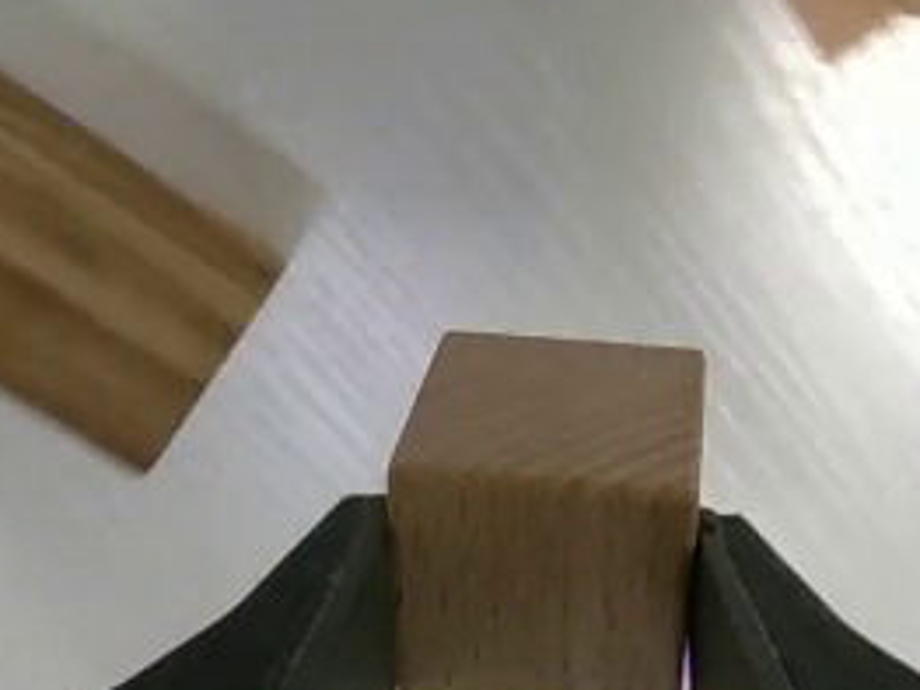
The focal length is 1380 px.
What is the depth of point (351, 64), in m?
0.20
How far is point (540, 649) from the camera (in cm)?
13.8
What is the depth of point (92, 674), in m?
0.25
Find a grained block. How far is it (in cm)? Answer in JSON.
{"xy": [547, 460], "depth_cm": 13.2}
